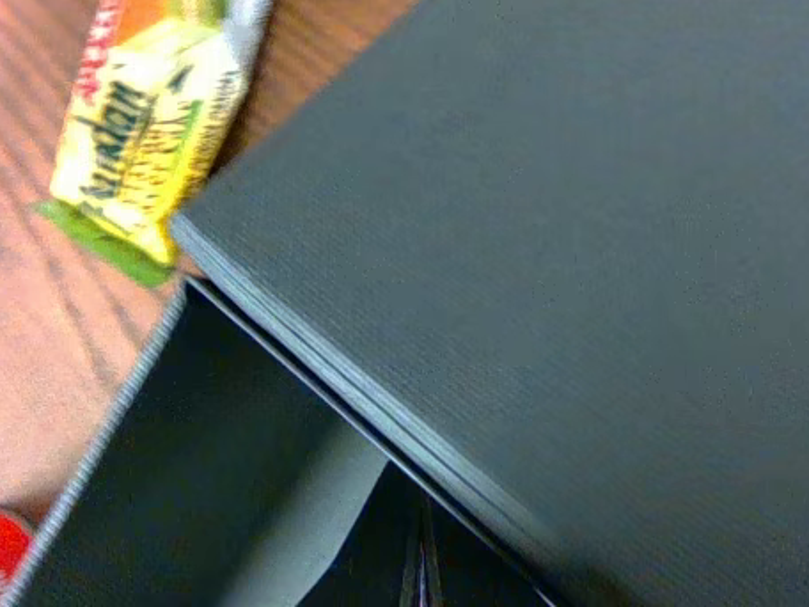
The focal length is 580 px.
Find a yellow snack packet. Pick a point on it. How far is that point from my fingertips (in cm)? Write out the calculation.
Where the fingertips would meet: pixel (412, 496), depth ~ 9.5 cm
Yellow snack packet: pixel (167, 55), depth ~ 15.7 cm
Ahead = object depth - fingertip depth = 15.7 - 9.5 = 6.2 cm
Right of the fingertips ~ -6.7 cm
Down from the fingertips ~ -9.8 cm
Distance = sqrt(ahead**2 + right**2 + down**2) = sqrt(6.2**2 + (-6.7)**2 + (-9.8)**2) = 13.4 cm
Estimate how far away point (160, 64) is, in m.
0.158
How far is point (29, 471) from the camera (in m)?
0.202
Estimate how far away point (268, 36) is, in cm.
17.2
